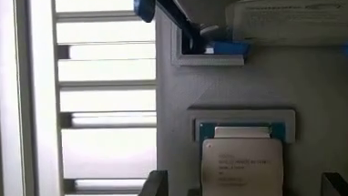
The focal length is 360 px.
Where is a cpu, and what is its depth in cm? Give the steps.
Location: (241, 173)
Edges: (201, 172), (283, 172)
Apparent span = 283 - 201 = 82 px
Physical span ≈ 4.3 cm
Depth = focal length * physical span / apparent span = 360 * 4.3 / 82 = 18.9 cm
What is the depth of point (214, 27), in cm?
12.1
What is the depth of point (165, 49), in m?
0.198
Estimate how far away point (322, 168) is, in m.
0.197
